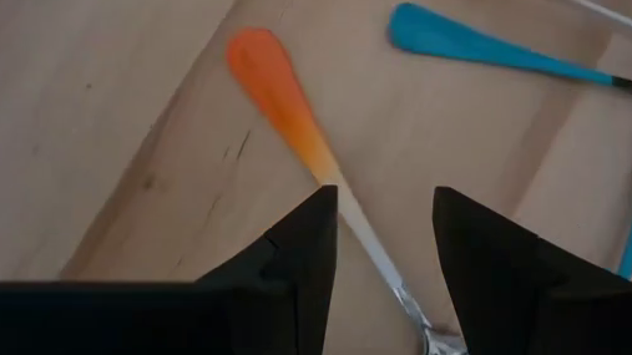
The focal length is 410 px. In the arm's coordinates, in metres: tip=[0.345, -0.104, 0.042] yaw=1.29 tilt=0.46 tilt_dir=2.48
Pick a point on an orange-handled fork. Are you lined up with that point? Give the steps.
Orange-handled fork: pixel (279, 96)
Spot straight below the gripper: (357, 196)
Offset right in the picture ≈ -0.031 m
Offset up in the picture ≈ 0.038 m
Picture right, in the arm's axes = (cos(yaw), sin(yaw)) = (cos(1.29), sin(1.29)) = (0.277, 0.961)
Picture up, in the arm's axes = (-sin(yaw), cos(yaw)) = (-0.961, 0.277)
Move = offset right × picture right + offset up × picture up = -0.031 × (0.277, 0.961) + 0.038 × (-0.961, 0.277) = (-0.045, -0.019) m
Target = tip + move = (0.345, -0.104) + (-0.045, -0.019) = (0.300, -0.123) m
Distance to move = √((-0.045)² + (-0.019)²) = 0.049 m
Lined up (within 0.02 m)? 0.049 ≥ 0.02, so no
